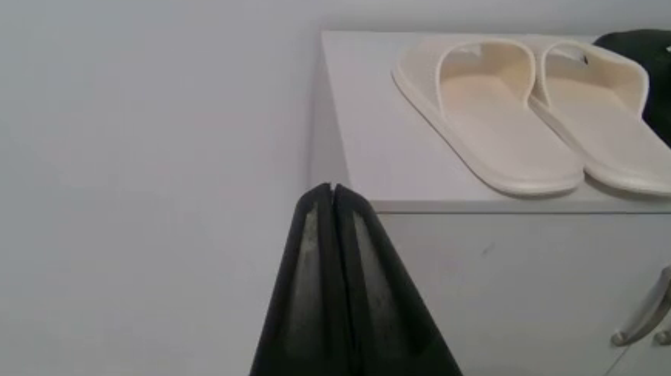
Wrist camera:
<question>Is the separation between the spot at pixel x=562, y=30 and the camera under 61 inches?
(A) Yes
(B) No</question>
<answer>A</answer>
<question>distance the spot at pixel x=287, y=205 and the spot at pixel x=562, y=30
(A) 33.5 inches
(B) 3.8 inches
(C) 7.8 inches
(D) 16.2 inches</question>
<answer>D</answer>
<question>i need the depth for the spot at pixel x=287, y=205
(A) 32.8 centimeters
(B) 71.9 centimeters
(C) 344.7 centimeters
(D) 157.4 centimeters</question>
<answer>B</answer>
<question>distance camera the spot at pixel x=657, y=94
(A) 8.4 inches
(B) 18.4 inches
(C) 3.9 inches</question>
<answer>B</answer>
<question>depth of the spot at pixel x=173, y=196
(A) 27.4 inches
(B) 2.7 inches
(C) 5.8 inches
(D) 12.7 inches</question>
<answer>A</answer>
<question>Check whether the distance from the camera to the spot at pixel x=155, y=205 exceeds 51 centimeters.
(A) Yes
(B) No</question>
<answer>A</answer>
